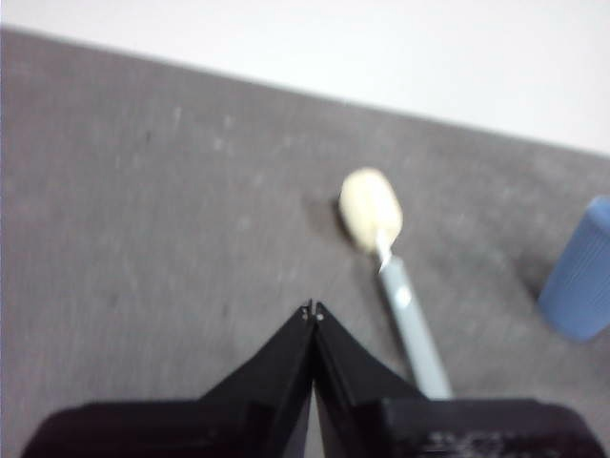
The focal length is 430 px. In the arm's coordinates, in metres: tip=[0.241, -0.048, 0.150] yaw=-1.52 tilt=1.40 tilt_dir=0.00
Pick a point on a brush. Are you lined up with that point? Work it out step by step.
Brush: at (391, 277)
Where the gripper would land, going straight down: below the image
Offset right in the image ≈ 0.100 m
Offset up in the image ≈ 0.193 m
Image right, in the arm's axes = (cos(yaw), sin(yaw)) = (cos(-1.52), sin(-1.52)) = (0.051, -0.999)
Image up, in the arm's axes = (-sin(yaw), cos(yaw)) = (0.999, 0.051)
Move = offset right · image right + offset up · image up = 0.100 · (0.051, -0.999) + 0.193 · (0.999, 0.051) = (0.198, -0.090) m
Target = tip + move = (0.241, -0.048) + (0.198, -0.090) = (0.439, -0.138) m
Length of the move = √(0.198² + (-0.090)²) = 0.217 m
Lined up (within 0.02 m)? 0.217 ≥ 0.02, so no
